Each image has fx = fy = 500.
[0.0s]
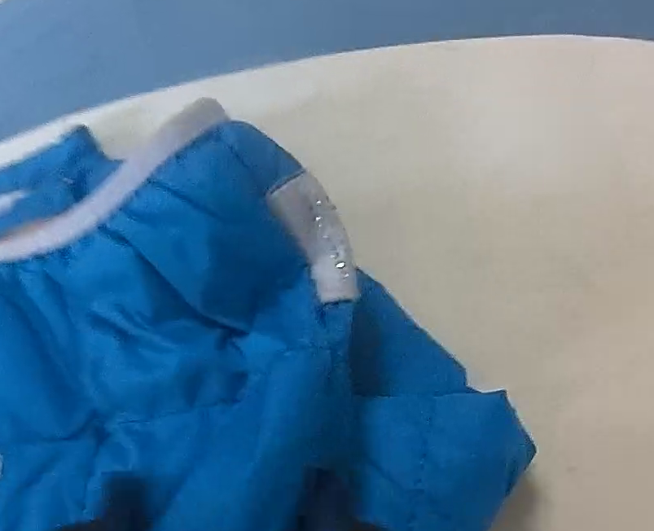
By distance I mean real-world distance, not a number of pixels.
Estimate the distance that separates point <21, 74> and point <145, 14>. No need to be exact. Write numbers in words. Twelve centimetres
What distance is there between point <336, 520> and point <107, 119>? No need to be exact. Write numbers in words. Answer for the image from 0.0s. Twenty-five centimetres
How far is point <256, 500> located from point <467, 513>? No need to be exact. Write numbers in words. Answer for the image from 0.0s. Five centimetres
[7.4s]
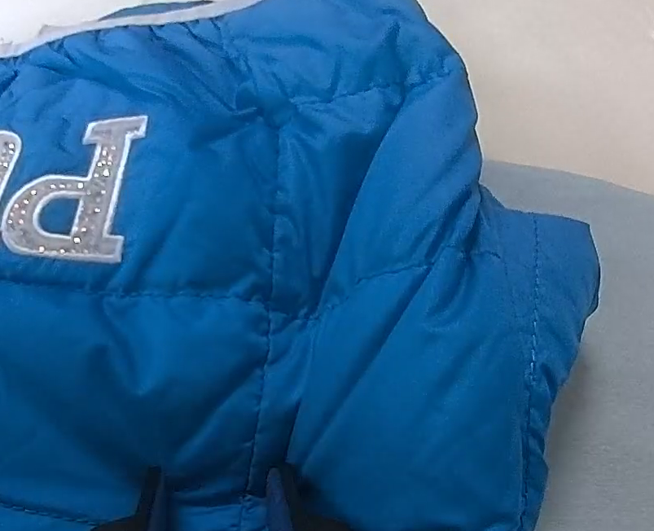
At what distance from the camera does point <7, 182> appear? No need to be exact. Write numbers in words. Thirteen centimetres
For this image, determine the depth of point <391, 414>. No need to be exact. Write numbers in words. Ten centimetres
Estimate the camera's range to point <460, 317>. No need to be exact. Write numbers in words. Eleven centimetres
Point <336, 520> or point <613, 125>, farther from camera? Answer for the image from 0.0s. Point <613, 125>
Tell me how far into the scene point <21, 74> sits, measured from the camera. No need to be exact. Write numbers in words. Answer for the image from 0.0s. Thirty-two centimetres
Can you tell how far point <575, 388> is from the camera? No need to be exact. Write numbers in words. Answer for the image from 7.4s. Fifteen centimetres
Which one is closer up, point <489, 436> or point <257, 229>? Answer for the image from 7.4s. Point <489, 436>
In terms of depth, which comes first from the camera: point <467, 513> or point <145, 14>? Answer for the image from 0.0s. Point <467, 513>
